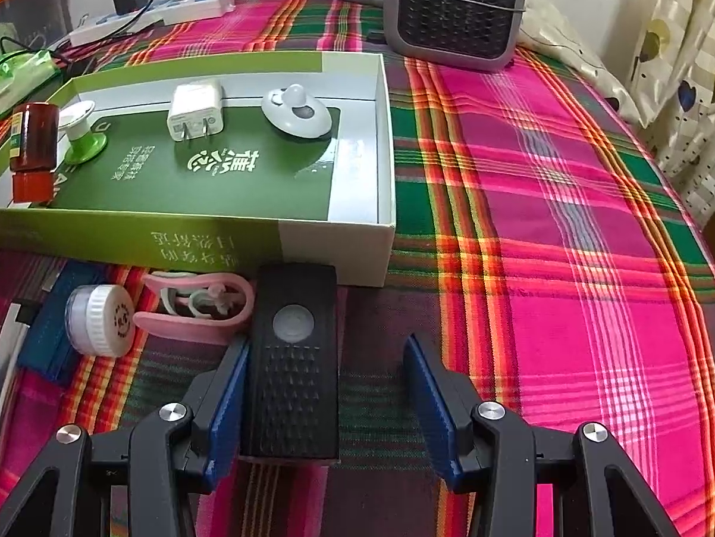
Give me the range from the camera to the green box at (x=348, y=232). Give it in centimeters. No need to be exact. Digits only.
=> 12
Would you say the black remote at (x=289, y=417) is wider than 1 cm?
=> Yes.
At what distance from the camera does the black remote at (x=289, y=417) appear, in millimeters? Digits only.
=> 93
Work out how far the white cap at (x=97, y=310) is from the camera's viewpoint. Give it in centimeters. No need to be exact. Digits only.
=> 11
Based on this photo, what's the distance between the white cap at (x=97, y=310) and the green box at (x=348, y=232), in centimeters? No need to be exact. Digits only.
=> 9
